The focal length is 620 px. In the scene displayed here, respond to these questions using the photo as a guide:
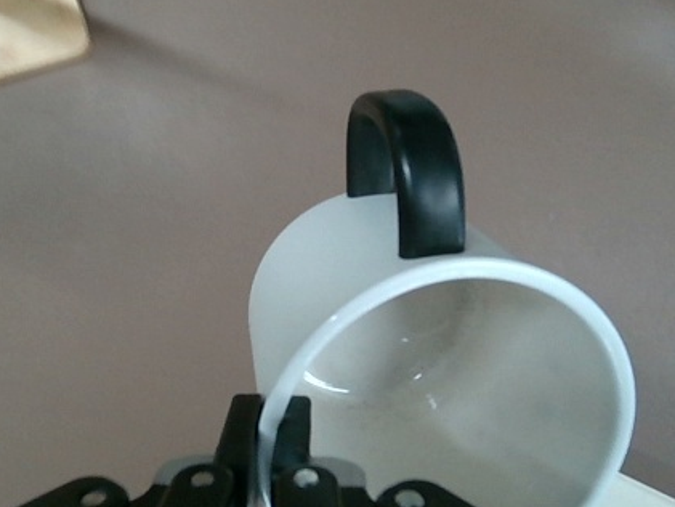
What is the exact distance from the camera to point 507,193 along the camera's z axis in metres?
0.51

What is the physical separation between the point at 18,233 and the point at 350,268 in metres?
0.42

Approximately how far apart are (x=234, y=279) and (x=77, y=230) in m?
0.13

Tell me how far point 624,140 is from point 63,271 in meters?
0.47

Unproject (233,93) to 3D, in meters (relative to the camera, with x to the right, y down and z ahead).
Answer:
(-0.083, -0.128, 0.487)

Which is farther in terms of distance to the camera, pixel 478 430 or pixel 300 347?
pixel 478 430

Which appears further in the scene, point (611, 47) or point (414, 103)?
point (611, 47)

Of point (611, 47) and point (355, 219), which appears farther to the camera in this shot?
point (611, 47)

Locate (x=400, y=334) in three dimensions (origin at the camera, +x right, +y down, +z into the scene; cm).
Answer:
(2.2, 2.9, 22.9)

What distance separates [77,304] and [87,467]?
0.13 meters

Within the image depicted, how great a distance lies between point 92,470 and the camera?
50.0 centimetres

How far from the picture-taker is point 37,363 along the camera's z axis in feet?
1.61

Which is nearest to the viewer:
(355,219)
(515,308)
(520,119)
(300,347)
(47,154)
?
(300,347)

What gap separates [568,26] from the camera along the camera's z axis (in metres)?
0.51

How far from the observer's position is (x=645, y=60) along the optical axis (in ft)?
1.68

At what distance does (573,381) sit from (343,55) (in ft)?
1.24

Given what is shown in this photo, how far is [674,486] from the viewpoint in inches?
21.39

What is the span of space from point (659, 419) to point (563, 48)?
319 millimetres

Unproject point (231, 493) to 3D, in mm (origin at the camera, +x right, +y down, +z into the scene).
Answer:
(-20, 44, 117)

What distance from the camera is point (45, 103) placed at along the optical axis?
474mm

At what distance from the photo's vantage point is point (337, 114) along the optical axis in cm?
49.5

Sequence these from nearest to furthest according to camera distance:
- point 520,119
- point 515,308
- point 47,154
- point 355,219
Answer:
point 355,219 → point 515,308 → point 47,154 → point 520,119

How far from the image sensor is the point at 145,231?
0.49m
